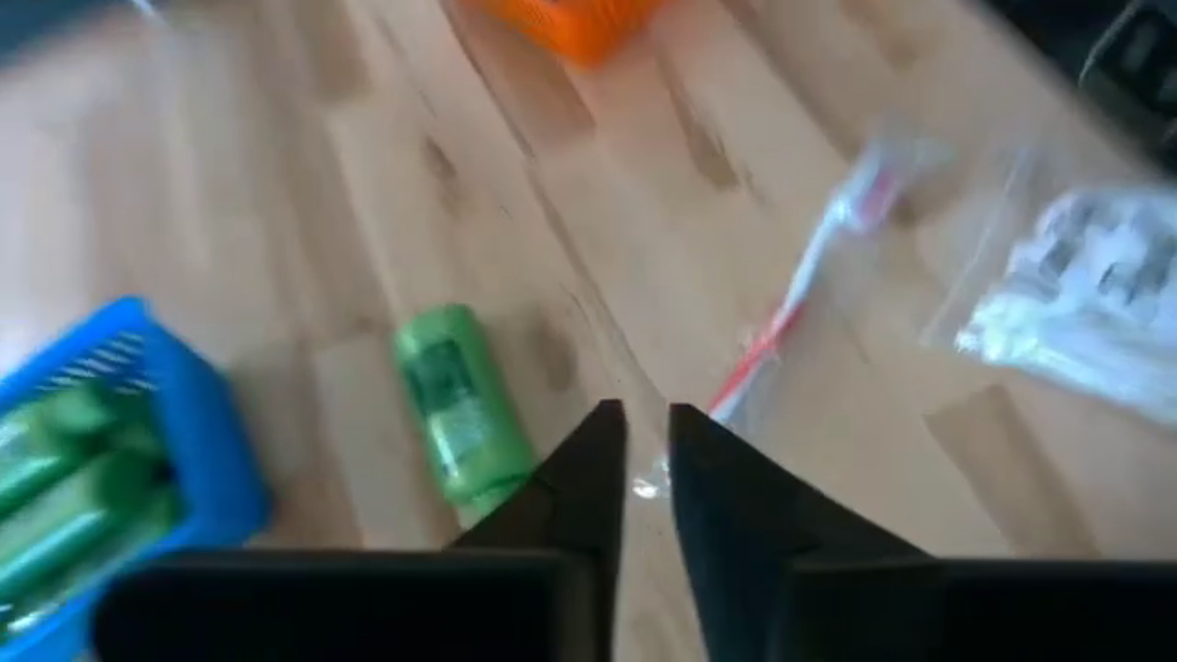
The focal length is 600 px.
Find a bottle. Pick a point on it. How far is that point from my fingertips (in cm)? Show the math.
Where the fingertips would meet: at (648, 442), depth ≈ 11.0 cm
Bottle: at (480, 453), depth ≈ 23.8 cm
Forward = object depth - fingertip depth = 23.8 - 11.0 = 12.8 cm
Right of the fingertips ≈ -5.5 cm
Down from the fingertips ≈ 2.7 cm
Total distance = √(forward² + right² + down²) = √(12.8² + (-5.5)² + 2.7²) = 14.2 cm
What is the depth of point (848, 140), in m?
0.287
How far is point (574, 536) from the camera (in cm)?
6.0
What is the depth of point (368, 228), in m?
0.330
